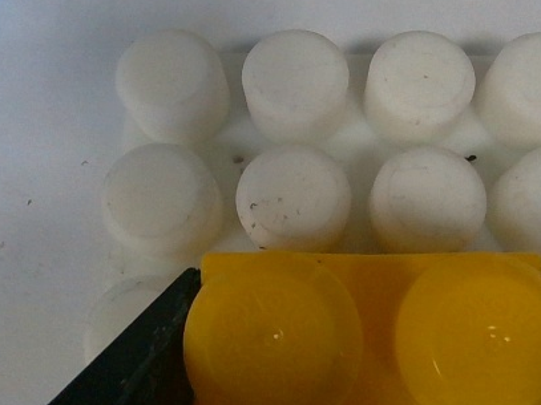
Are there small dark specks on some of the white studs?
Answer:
Yes, a few of the white studs have small dark specks on them.
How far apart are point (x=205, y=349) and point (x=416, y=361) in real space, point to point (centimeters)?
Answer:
3.1 centimetres.
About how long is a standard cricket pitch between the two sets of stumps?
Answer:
A cricket pitch is about 20 metres long, or 22 yards.
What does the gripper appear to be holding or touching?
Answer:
A yellow plastic block
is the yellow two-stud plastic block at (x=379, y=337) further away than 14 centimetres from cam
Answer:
No.
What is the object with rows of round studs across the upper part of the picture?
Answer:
It is a white plastic building block or baseplate with round studs.
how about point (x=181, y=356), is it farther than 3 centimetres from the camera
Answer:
Yes.
